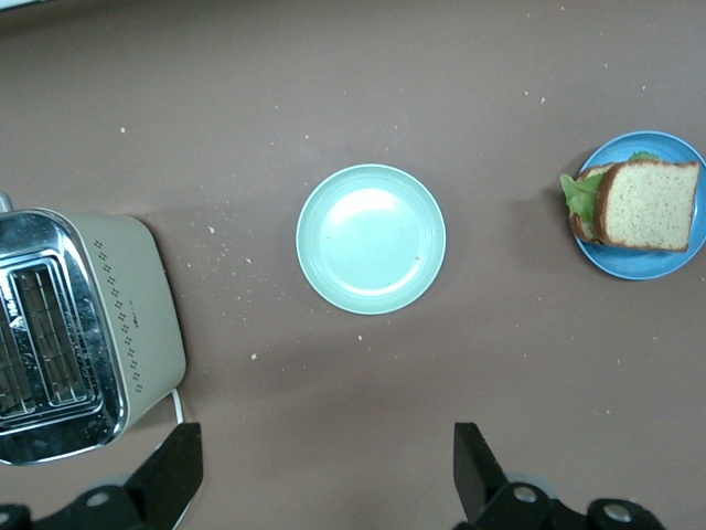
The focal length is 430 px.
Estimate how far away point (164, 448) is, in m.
0.13
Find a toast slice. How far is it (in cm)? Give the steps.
Location: (645, 198)
Edges: (640, 249), (650, 160)
Apparent size = √((650 - 640)² + (249 - 160)²) = 90 px
True size ≈ 10.7 cm
Depth = focal length · true size / apparent size = 430 · 10.7 / 90 = 51.1 cm
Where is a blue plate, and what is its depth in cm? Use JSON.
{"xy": [629, 264], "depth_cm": 58.7}
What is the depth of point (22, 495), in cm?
61.3
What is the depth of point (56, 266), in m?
0.40
